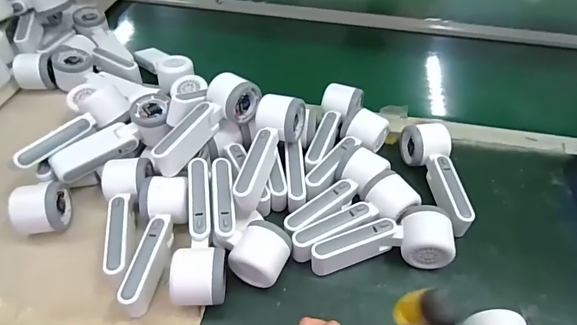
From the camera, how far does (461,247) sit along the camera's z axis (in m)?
0.506

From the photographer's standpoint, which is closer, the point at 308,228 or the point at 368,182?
the point at 308,228

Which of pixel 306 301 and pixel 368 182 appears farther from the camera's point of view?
pixel 368 182

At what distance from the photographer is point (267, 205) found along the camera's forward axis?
1.719 ft

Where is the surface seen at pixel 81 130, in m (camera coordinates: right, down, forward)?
(-0.274, -0.042, 0.540)

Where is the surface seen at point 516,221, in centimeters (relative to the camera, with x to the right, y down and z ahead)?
(30.1, 7.8, 54.0)

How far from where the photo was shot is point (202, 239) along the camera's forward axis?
45.1 centimetres

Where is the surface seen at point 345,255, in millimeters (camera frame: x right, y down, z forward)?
(67, 110, 480)

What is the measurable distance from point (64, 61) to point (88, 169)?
25.0 cm

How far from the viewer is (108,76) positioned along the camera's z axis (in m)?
0.686

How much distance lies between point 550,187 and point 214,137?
0.478 meters

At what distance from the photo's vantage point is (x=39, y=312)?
44.8cm

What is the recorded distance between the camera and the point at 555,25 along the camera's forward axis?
3.953 feet

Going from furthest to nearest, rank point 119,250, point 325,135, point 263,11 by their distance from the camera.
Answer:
point 263,11 > point 325,135 > point 119,250

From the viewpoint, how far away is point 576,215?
1.793 feet

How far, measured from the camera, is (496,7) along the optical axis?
1141 mm

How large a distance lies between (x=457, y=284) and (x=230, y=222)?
269 mm

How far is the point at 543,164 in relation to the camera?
596 mm

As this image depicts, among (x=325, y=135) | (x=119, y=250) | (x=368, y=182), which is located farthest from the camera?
(x=325, y=135)

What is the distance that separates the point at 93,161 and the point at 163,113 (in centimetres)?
10.9

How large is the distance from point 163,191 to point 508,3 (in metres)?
1.098

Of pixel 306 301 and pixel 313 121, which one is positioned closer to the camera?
pixel 306 301

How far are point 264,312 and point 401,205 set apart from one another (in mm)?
202
